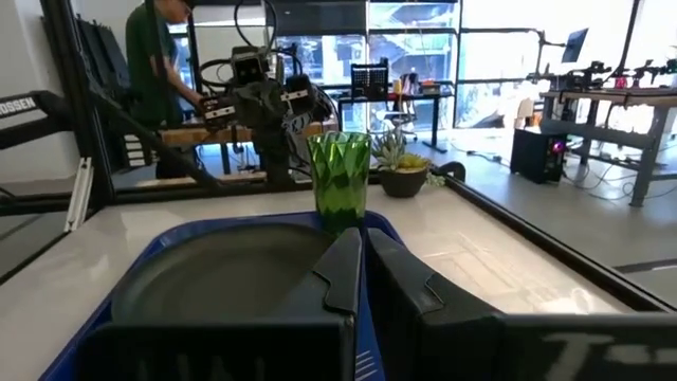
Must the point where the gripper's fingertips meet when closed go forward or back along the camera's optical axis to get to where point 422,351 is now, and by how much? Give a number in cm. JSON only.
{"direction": "back", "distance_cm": 5.2}

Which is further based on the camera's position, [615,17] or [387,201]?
[615,17]

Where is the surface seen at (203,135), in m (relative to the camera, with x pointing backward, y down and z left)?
(-1.620, -0.249, 0.626)

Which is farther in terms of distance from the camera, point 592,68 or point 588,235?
point 592,68

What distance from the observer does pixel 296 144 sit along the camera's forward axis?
0.723 metres

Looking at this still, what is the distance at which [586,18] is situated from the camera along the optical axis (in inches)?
147.35

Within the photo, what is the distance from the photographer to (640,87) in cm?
299.3

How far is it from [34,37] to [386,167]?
399.3 centimetres

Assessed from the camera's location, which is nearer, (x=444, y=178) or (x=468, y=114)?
(x=444, y=178)

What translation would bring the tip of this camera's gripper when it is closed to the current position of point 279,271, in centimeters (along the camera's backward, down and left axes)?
(-32.7, 8.6, 8.2)

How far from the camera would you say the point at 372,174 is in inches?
30.15

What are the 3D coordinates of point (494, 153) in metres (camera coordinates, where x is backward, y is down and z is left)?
(-4.083, -0.414, -1.879)

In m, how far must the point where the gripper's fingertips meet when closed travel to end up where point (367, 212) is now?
0.458

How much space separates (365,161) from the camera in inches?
17.85

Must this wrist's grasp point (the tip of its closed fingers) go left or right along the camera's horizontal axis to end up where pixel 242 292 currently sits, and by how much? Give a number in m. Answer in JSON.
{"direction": "left", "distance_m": 0.119}

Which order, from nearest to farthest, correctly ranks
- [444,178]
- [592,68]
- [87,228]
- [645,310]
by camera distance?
[645,310], [87,228], [444,178], [592,68]

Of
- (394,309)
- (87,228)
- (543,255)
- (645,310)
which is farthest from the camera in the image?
(87,228)

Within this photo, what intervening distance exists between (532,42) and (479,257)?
16.386 feet

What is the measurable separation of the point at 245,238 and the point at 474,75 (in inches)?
188.35

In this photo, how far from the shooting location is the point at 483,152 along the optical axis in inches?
164.10

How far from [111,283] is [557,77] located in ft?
13.650

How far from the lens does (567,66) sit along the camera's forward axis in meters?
3.644

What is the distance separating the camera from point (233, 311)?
0.366m

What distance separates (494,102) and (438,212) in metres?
4.676

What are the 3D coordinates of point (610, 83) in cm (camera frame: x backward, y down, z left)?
(-322.4, -100.0, -259.8)

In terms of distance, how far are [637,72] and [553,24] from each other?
4.657 ft

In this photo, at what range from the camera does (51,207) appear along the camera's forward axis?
2.228 ft
